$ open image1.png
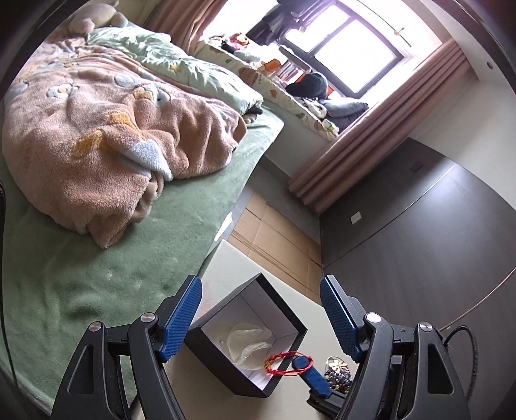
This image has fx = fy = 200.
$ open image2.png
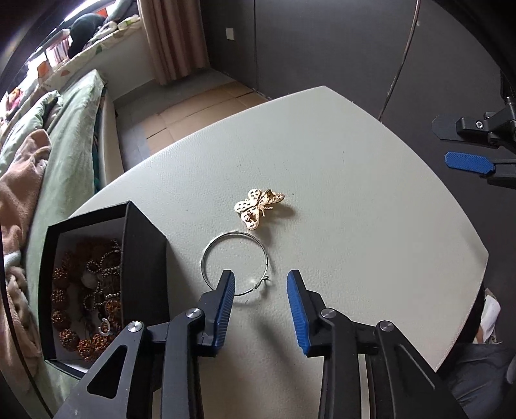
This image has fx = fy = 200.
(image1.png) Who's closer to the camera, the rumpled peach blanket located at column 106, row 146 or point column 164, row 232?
rumpled peach blanket located at column 106, row 146
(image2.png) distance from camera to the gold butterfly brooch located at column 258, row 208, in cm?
15.8
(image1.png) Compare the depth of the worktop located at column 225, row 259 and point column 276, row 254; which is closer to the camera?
worktop located at column 225, row 259
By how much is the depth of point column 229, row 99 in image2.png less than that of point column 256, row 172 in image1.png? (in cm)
61.6
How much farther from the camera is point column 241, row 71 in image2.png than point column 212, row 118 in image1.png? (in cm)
59.5
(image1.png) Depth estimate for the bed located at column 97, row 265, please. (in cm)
16.3
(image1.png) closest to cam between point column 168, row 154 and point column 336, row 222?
point column 168, row 154
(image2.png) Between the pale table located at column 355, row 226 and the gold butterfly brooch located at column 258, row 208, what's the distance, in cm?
8.4
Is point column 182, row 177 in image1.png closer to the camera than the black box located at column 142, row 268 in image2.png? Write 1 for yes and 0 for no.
0
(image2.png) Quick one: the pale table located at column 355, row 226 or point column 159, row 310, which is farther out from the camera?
pale table located at column 355, row 226
